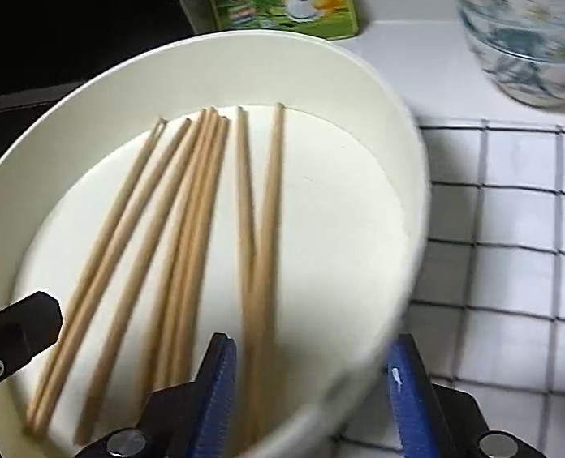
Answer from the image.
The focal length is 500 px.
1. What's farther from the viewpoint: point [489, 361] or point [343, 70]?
Point [343, 70]
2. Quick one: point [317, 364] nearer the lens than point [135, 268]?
Yes
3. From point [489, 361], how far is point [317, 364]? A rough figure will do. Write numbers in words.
Eight centimetres
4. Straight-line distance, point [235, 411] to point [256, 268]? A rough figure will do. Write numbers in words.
Seven centimetres
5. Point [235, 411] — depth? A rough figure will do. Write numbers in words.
Twenty-two centimetres
